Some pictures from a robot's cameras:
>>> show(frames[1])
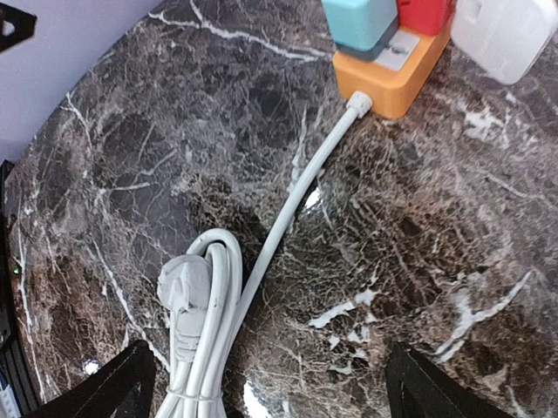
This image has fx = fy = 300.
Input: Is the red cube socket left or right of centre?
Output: right
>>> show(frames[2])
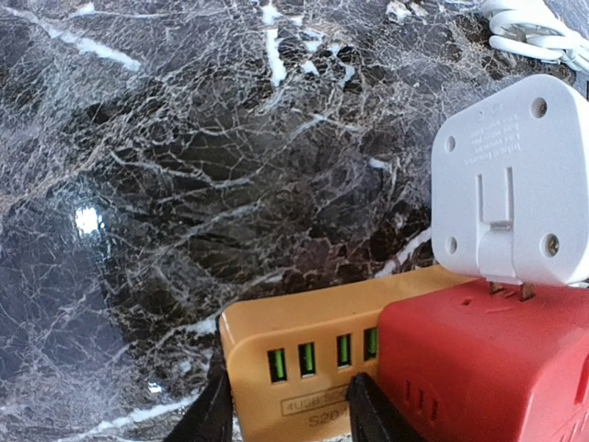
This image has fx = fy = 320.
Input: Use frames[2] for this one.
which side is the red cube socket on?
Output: right
